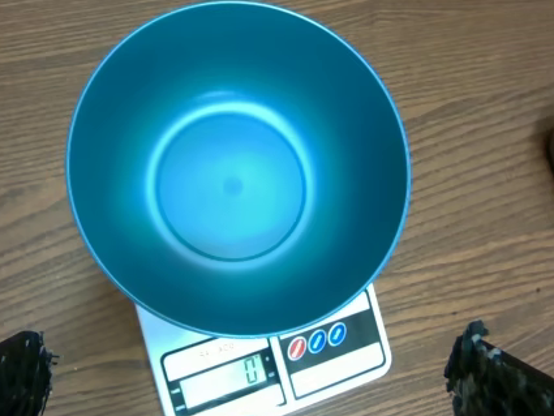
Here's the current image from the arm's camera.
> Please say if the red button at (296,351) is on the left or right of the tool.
I'd say right.
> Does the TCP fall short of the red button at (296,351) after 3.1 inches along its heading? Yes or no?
yes
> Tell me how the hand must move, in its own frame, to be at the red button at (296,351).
Move 0.027 meters to the right, 0.131 meters down and 0.133 meters forward.
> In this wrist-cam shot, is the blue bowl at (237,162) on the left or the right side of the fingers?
Should be left.
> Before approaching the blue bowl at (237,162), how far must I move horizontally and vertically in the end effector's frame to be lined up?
To center the blue bowl at (237,162) on the tool axis, the gripper moves 0.011 meters to the left and 0.020 meters down.
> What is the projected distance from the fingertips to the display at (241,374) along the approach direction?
Something like 0.120 meters.
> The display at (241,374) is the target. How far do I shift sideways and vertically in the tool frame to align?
Aligning the claw with the display at (241,374) in the tool frame takes 0.008 meters to the left and 0.138 meters down.
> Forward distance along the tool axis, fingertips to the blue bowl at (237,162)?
That'd be 0.182 meters.
